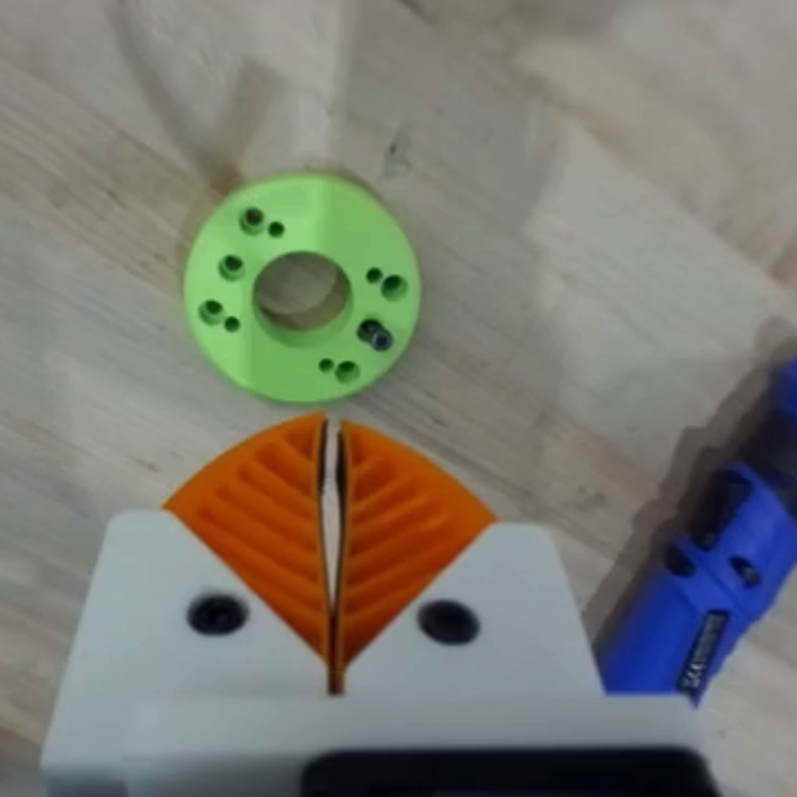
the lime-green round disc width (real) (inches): 3.5
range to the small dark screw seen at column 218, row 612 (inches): 4.6
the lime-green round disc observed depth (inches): 11.6
